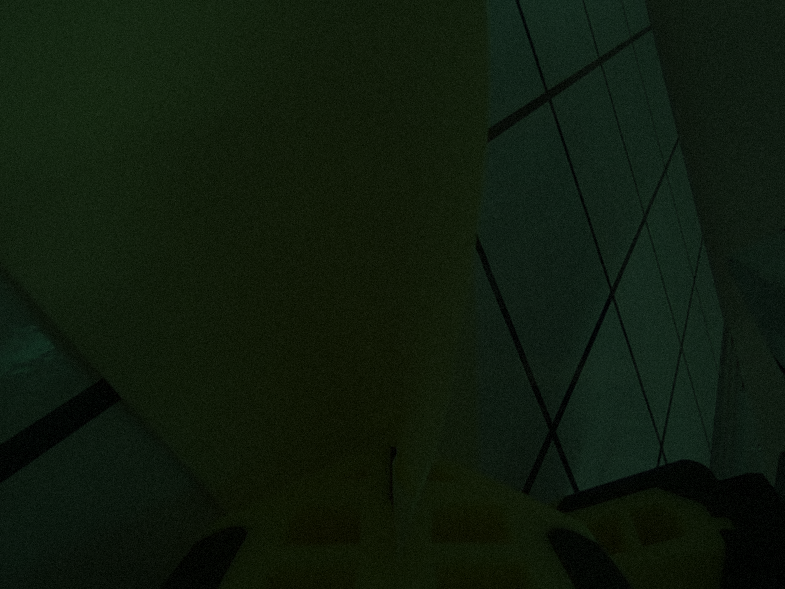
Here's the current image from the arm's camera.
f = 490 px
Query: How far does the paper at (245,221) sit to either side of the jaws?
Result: Roughly 27 millimetres to the left for the paper at (245,221).
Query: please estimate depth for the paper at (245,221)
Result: Estimated at 86 millimetres.
